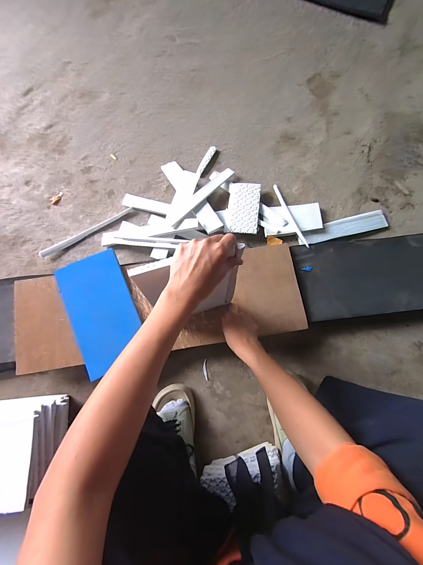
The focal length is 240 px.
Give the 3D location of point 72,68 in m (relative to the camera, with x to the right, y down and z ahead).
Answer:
(-0.487, -0.748, 0.843)

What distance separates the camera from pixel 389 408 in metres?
0.321

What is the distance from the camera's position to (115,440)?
0.218 metres

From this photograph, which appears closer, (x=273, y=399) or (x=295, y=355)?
(x=273, y=399)

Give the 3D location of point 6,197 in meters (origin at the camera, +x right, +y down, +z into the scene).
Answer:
(-0.621, -0.257, 0.730)

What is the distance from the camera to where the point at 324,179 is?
76.6 centimetres

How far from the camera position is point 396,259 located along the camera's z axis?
0.644 meters

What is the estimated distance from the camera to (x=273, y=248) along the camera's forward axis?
2.084 ft

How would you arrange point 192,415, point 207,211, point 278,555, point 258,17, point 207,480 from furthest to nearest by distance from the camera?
point 258,17 > point 207,211 > point 192,415 > point 207,480 > point 278,555

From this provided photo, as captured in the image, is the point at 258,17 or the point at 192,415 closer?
the point at 192,415

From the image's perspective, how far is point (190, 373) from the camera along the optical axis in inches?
24.86

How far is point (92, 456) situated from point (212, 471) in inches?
15.57

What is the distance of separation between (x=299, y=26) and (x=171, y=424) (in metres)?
1.424

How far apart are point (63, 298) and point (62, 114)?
0.653 m

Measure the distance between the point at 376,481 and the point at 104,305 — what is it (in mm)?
571

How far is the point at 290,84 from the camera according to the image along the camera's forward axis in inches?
33.62

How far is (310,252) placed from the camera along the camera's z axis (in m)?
0.646

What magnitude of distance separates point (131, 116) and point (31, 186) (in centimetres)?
38.7

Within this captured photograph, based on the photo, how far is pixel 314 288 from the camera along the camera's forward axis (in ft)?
2.066

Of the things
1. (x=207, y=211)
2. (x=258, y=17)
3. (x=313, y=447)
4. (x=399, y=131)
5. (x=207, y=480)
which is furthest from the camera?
(x=258, y=17)

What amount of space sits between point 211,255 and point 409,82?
1185 mm

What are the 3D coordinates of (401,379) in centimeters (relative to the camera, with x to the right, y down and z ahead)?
(51.0, 26.0, 64.6)

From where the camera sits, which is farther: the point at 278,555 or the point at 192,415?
the point at 192,415
